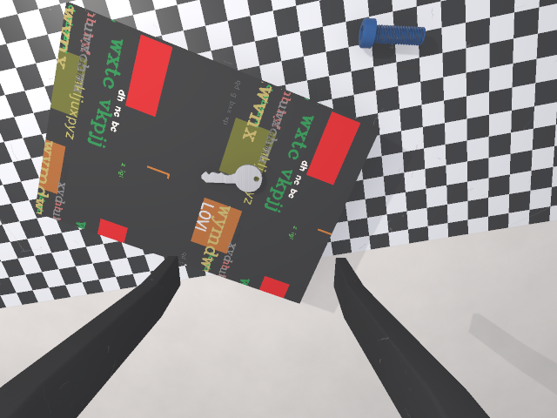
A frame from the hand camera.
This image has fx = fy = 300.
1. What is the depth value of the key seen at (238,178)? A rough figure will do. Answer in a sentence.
I'd estimate 216 mm.
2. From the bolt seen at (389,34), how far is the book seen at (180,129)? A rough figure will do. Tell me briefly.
approx 161 mm
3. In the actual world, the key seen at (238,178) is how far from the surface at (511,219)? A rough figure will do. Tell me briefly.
~237 mm
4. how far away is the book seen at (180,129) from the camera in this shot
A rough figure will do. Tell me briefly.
Close to 211 mm.
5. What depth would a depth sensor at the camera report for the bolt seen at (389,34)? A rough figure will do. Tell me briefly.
210 mm.
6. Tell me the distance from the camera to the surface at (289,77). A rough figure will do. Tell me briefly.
Around 232 mm.
